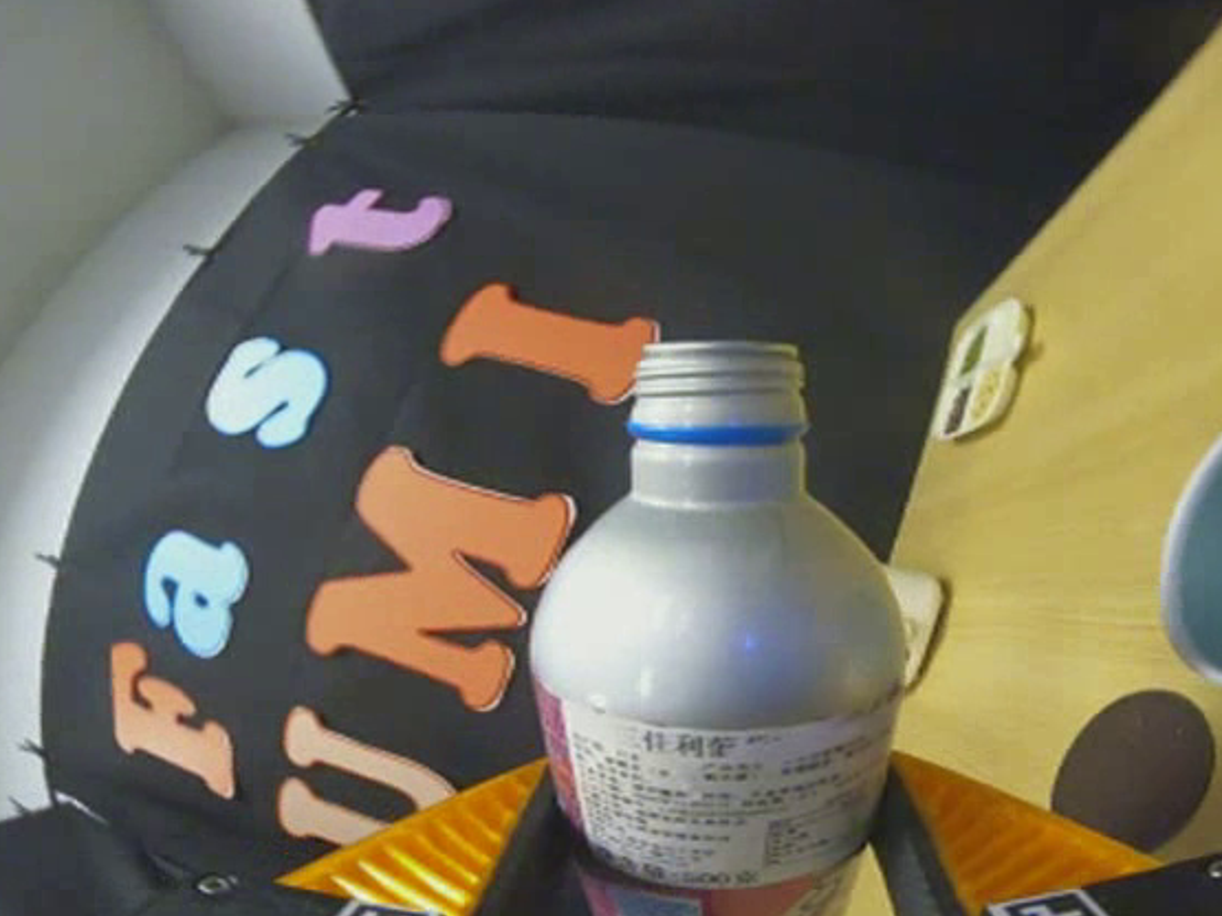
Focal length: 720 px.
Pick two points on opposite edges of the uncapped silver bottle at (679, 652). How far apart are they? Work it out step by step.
Actual span ≈ 6.0 cm
Opposite edges: (536, 614), (897, 712)
Apparent span = √((897 - 536)² + (712 - 614)²) = 374 px
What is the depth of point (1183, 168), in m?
0.259
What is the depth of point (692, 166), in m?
0.903
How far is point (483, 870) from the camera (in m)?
0.095
